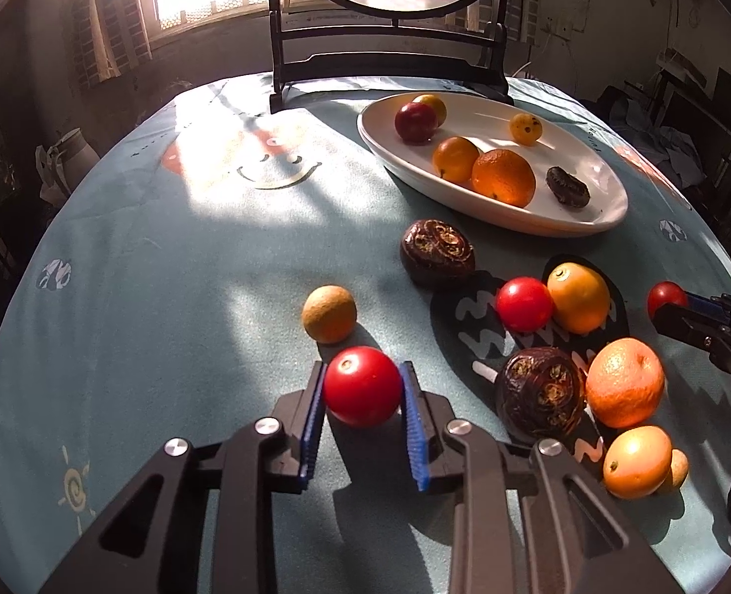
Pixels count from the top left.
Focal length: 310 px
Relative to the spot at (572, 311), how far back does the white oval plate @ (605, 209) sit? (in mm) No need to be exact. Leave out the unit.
64

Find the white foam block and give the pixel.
Not in the image.

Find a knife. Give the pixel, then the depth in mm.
Not in this picture.

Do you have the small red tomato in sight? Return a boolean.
True

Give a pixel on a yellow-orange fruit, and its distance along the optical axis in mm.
(579, 297), 129 millimetres

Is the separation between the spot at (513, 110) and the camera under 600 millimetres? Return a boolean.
True

